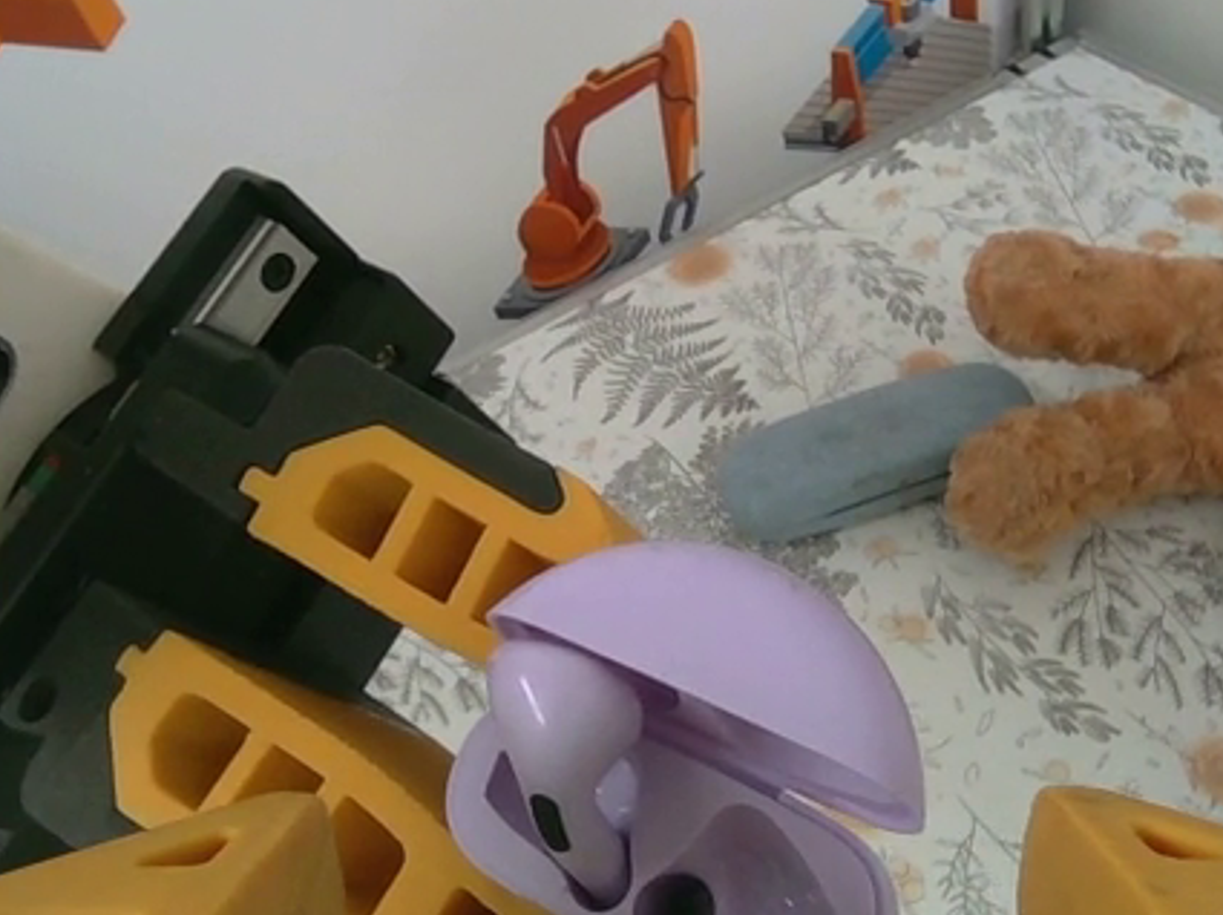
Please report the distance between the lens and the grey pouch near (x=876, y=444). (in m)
The camera is 0.551m from the grey pouch near (x=876, y=444).
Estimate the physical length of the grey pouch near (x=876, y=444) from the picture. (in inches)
My estimate is 6.3in.
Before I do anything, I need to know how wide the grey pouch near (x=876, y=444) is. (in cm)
That'd be about 6.2cm.
